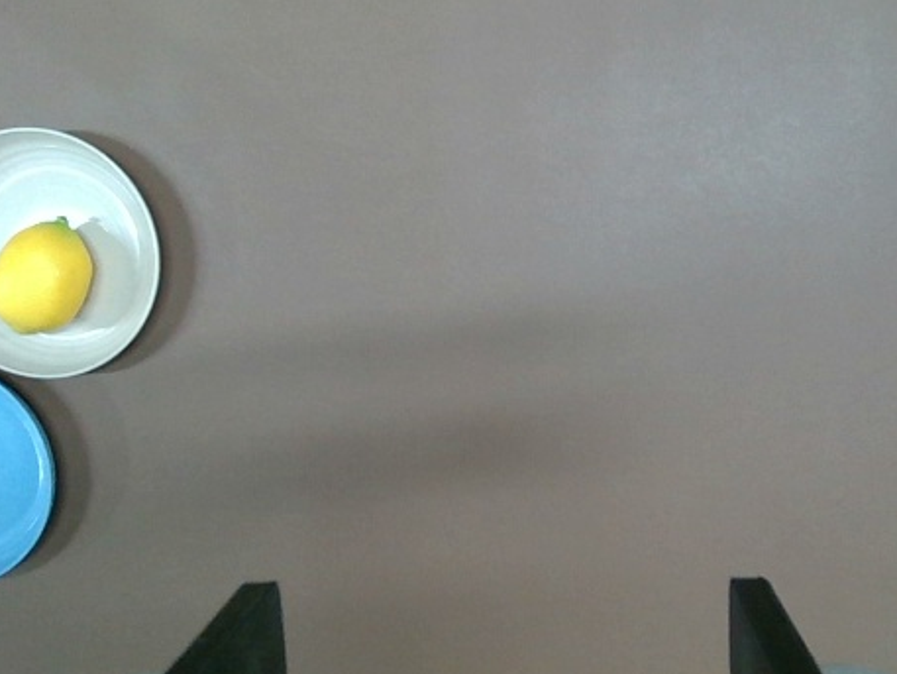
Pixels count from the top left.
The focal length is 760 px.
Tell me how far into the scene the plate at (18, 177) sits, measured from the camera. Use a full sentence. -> Seen from the camera, the plate at (18, 177) lies at a depth of 60.2 cm.
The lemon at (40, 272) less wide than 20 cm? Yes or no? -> yes
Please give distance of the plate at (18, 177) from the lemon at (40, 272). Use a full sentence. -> The vector from the plate at (18, 177) to the lemon at (40, 272) has a length of 10.0 cm.
